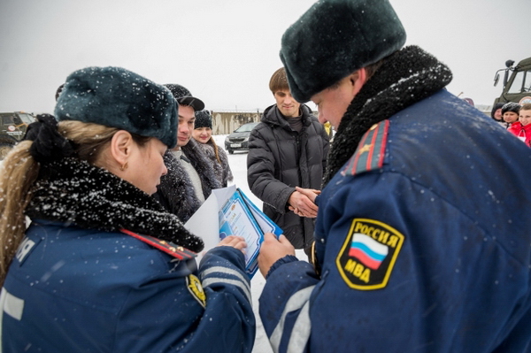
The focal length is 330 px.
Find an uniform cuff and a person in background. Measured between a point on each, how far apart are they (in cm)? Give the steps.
Uniform cuff: pixel (280, 263), depth: about 79.7 cm
Person in background: pixel (288, 163), depth: about 178.9 cm
Offset in the image plane: about 29.2 cm
Depth offset = 178.9 - 79.7 = 99.2 cm
Distance = sqrt(offset in the image plane^2 + depth offset^2) = sqrt(29.2^2 + 99.2^2) = 103.4 cm
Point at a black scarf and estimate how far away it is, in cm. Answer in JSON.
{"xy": [102, 203], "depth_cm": 71.7}
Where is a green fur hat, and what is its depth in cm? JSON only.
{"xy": [119, 103], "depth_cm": 79.4}
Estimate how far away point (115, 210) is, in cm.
72.5
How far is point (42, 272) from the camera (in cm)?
66.2
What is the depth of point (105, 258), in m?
0.671
